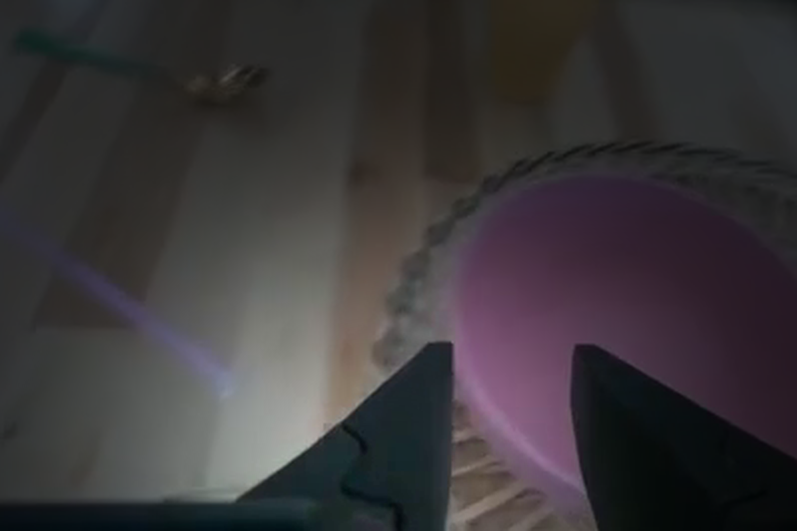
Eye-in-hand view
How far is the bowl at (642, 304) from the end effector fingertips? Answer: 0.204 m
